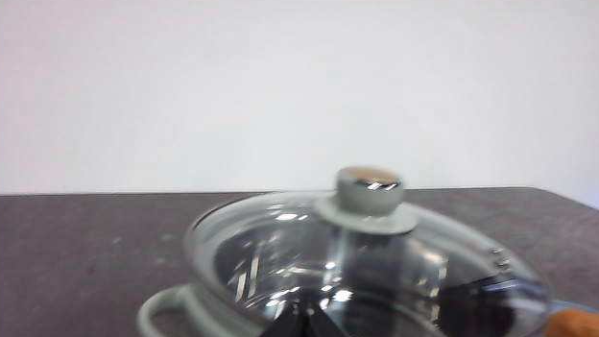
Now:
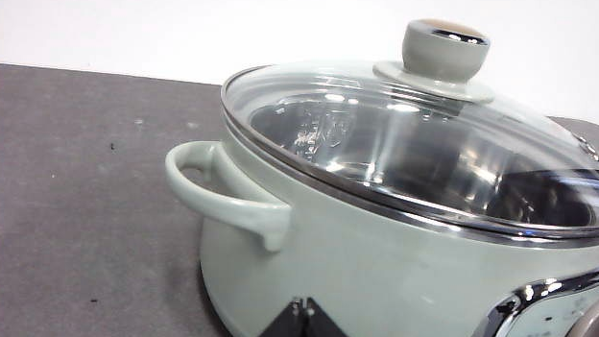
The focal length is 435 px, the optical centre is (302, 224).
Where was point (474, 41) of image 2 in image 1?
[392, 187]
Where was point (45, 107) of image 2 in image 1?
[27, 235]
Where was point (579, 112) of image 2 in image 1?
[526, 180]
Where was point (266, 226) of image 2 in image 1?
out of view
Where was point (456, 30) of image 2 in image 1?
[377, 177]
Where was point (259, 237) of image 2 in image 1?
out of view
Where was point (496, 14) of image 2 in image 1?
[436, 107]
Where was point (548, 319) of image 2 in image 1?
out of view
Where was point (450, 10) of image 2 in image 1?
[394, 107]
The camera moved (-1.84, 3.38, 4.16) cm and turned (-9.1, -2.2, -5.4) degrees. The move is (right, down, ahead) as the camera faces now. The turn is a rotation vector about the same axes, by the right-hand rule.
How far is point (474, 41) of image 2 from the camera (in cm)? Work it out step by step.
Match in image 1: (392, 187)
Lens distortion: small
With the camera's turn undone = (392, 187) rotated by (9.1, 2.2, 5.4) degrees = (419, 125)
Parallax in y = 125 - 41 = 84 px
Pixels from centre = 125 - 224 = -99 px
Depth = (focal length * move down - pixels from centre * move ahead) / parallax = (435 * 3.38 - (-99) * 4.16) / 84 = (1470.3 - (-411.84)) / 84 = 1882.14 / 84 = 22.4 cm
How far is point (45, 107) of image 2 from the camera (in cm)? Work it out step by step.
Match in image 1: (27, 235)
Lens distortion: small
With the camera's turn undone = (27, 235) rotated by (9.1, 2.2, 5.4) degrees = (50, 141)
Parallax in y = 141 - 107 = 34 px
Pixels from centre = 141 - 224 = -83 px
Depth = (focal length * move down - pixels from centre * move ahead) / parallax = (435 * 3.38 - (-83) * 4.16) / 34 = (1470.3 - (-345.28)) / 34 = 1815.58 / 34 = 53.4 cm
